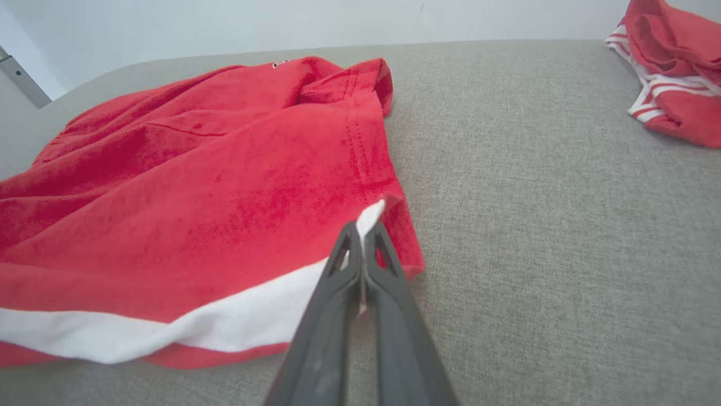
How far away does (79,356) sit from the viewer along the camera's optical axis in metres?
0.144

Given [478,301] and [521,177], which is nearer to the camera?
[478,301]

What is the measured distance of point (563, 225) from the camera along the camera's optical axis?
14.3cm

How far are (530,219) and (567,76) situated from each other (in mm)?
162

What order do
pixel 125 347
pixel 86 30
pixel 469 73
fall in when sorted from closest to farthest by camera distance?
pixel 125 347
pixel 469 73
pixel 86 30

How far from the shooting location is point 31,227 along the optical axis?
187mm

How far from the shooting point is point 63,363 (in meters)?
0.152

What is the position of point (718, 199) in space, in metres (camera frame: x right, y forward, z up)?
(0.176, 0.136, 0.002)

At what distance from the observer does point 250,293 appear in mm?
129

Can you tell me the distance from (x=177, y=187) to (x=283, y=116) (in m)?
0.071

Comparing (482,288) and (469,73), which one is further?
(469,73)

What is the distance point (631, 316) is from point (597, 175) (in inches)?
3.15

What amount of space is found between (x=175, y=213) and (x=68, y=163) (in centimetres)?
10.0

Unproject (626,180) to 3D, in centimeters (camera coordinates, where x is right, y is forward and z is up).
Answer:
(14.0, 15.3, 1.2)

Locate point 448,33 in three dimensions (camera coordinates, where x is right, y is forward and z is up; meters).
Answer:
(0.143, 0.504, 0.274)

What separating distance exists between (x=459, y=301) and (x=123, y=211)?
0.187 meters

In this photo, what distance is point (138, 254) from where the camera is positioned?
163 millimetres

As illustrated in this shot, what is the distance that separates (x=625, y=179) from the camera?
15.4 centimetres

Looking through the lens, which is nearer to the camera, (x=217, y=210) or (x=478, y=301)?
(x=478, y=301)

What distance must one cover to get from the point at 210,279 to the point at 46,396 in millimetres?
100

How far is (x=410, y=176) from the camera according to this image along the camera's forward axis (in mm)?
185

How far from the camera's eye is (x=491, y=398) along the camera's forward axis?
0.338ft

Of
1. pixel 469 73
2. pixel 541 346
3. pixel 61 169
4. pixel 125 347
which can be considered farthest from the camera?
pixel 469 73
